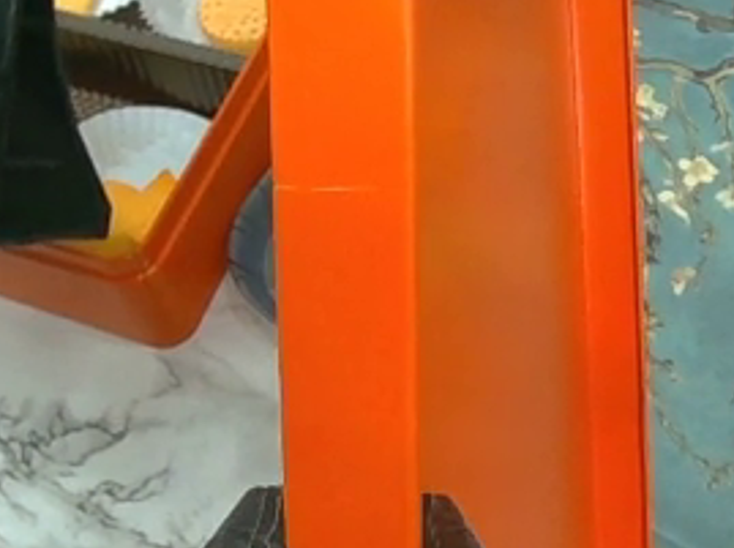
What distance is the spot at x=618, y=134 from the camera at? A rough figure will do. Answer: 26 cm.
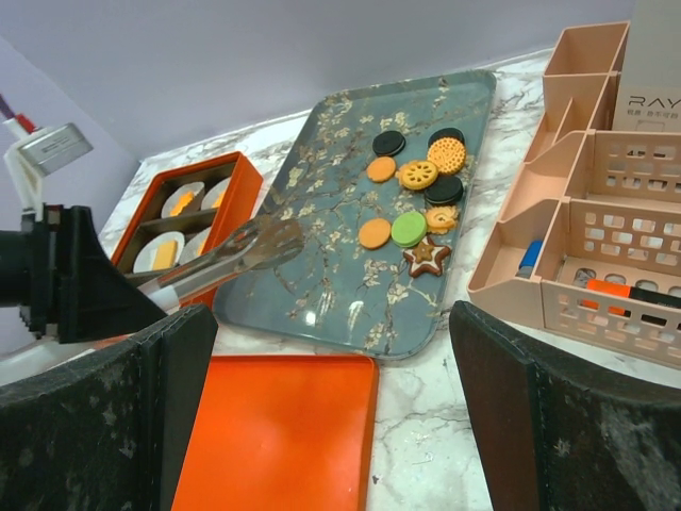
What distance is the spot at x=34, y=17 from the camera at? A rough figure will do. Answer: 71 cm.
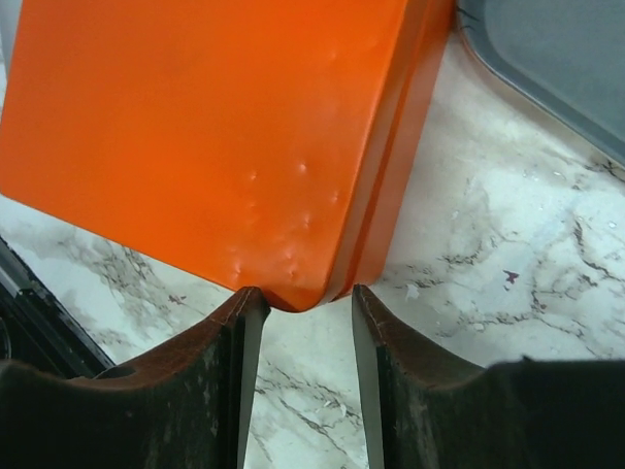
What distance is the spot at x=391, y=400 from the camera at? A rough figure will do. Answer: 6 cm.
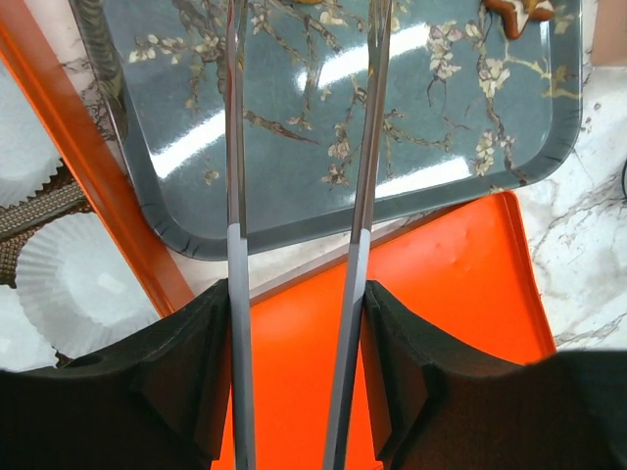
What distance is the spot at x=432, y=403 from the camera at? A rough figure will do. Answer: 6 cm.
